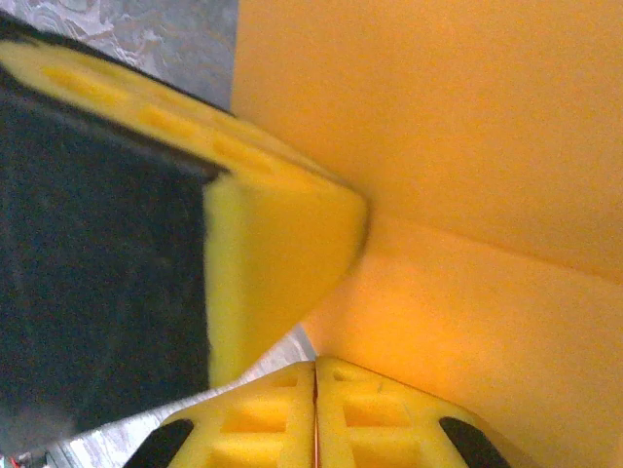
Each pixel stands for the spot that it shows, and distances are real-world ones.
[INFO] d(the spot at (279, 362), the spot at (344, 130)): 0.065m
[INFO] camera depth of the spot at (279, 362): 0.106m
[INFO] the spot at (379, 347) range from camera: 0.083m
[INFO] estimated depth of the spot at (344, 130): 0.081m
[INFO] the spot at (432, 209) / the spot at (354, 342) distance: 0.036m
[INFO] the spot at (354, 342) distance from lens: 0.087m
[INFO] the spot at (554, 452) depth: 0.064m
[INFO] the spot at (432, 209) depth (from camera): 0.071m
